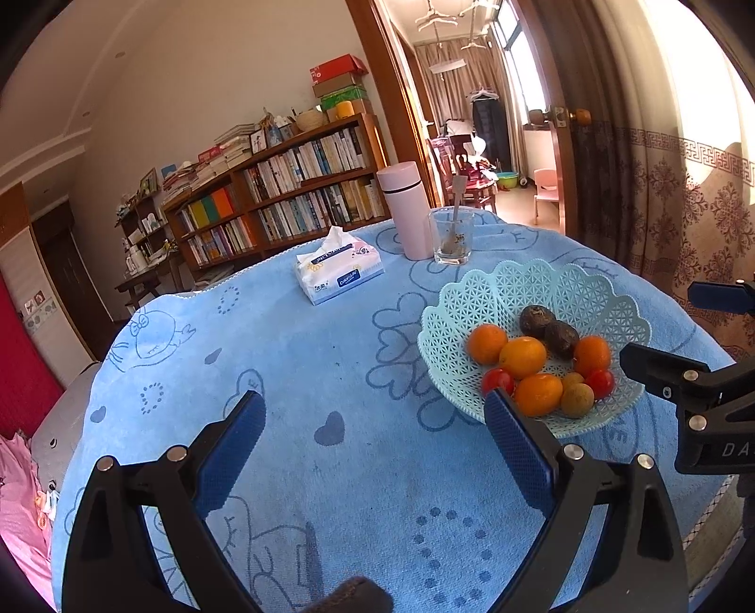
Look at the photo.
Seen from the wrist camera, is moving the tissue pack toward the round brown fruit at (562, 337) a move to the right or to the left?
Right.
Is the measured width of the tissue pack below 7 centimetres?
No.
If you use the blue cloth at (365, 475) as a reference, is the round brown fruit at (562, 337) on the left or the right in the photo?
Right.
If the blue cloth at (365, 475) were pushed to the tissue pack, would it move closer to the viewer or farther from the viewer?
Farther.
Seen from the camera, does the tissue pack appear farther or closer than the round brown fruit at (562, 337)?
Farther.
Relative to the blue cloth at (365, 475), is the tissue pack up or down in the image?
Up.
